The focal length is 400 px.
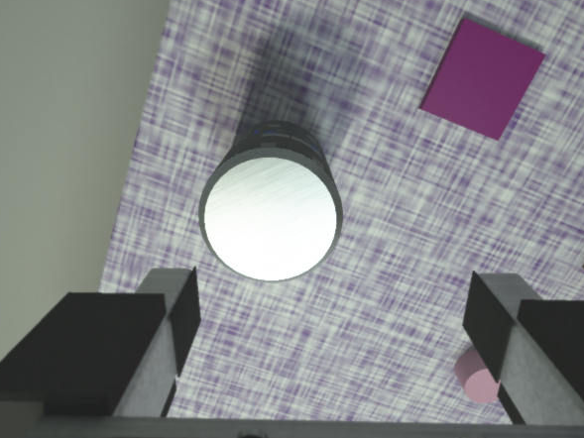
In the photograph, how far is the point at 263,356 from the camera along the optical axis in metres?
0.37

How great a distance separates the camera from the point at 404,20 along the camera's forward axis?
0.27 metres

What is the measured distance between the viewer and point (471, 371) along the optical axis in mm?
349

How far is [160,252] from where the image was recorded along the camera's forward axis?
33.1cm

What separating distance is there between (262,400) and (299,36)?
1.049 ft

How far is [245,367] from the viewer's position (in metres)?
0.37

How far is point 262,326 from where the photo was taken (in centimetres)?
35.7

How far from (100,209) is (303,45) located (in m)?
1.01

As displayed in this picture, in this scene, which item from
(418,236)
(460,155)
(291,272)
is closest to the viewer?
(291,272)

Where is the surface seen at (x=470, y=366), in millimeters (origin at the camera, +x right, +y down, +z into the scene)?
(156, 128, 354)

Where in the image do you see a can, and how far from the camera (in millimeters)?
(272,204), 200 millimeters

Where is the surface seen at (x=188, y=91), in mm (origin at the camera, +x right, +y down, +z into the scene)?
(-73, -90, 286)

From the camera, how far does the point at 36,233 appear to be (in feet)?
3.77

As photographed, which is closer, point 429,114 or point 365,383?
point 429,114

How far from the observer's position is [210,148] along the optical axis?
0.30 metres

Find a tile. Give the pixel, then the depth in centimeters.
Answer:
(481, 79), 27.5 centimeters

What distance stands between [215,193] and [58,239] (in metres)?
1.15

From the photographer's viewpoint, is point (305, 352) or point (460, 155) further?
point (305, 352)

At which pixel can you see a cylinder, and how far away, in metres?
(476,378), 0.348 metres

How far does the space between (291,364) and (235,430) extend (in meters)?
0.32
